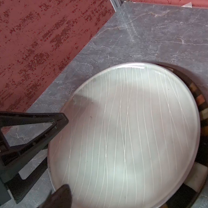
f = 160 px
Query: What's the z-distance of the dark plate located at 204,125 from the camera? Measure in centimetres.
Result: 16.5
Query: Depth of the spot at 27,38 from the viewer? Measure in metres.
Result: 0.422
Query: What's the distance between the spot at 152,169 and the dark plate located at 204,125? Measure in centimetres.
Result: 7.9
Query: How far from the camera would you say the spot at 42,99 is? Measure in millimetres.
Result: 411
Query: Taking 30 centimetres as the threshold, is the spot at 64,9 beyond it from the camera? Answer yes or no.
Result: yes
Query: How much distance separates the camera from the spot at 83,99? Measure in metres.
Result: 0.272
